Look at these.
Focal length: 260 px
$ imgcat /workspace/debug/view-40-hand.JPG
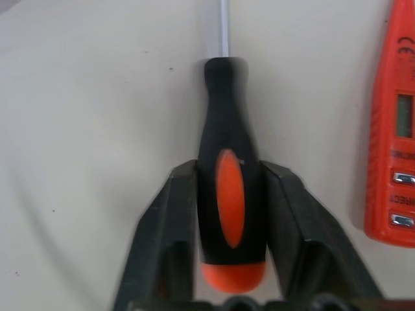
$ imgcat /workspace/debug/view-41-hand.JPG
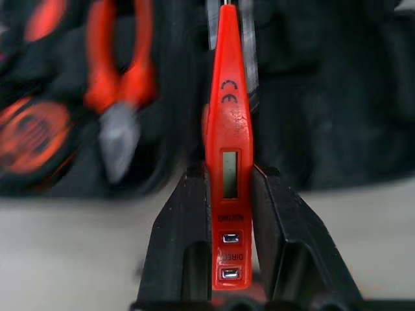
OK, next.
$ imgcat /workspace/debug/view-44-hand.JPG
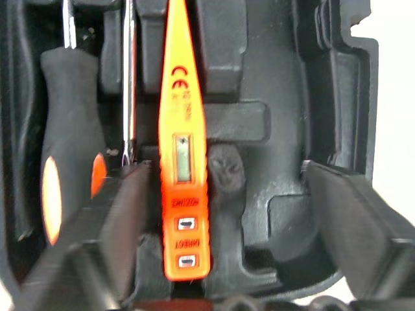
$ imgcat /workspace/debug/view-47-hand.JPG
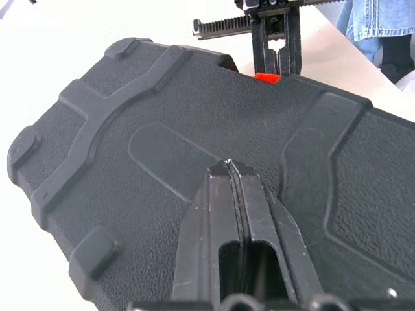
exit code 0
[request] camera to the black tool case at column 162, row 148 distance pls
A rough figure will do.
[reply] 0.13 m
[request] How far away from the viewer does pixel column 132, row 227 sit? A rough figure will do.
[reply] 0.11 m
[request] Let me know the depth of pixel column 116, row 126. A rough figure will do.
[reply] 0.15 m
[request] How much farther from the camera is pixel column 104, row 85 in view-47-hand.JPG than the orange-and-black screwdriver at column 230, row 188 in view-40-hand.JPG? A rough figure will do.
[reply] 0.09 m
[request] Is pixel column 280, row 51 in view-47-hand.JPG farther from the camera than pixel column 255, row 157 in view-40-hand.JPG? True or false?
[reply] true
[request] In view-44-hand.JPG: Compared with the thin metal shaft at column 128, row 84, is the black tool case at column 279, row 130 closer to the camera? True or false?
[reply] false
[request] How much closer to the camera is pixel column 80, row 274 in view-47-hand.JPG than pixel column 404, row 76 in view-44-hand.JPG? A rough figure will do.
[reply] 0.03 m
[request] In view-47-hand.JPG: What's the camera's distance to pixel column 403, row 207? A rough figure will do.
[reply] 0.09 m
